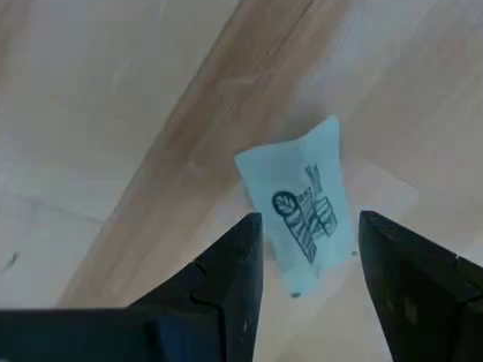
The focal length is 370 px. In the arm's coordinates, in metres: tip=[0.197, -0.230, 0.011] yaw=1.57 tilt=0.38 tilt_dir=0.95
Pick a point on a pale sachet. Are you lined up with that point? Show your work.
Pale sachet: pixel (294, 195)
Where the gripper would land: (294, 200)
Error right in the picture ≈ 0.000 m
Error up in the picture ≈ 0.002 m
Picture right, in the arm's axes = (cos(yaw), sin(yaw)) = (cos(1.57), sin(1.57)) = (0.001, 1.000)
Picture up, in the arm's axes = (-sin(yaw), cos(yaw)) = (-1.000, 0.001)
Move = error right · picture right + error up · picture up = 0.000 · (0.001, 1.000) + 0.002 · (-1.000, 0.001) = (-0.002, 0.000) m
Goal = tip + move = (0.197, -0.230) + (-0.002, 0.000) = (0.195, -0.230) m
Distance to move = √((-0.002)² + 0.000²) = 0.002 m
Lined up (within 0.02 m)? 0.002 < 0.02, so yes
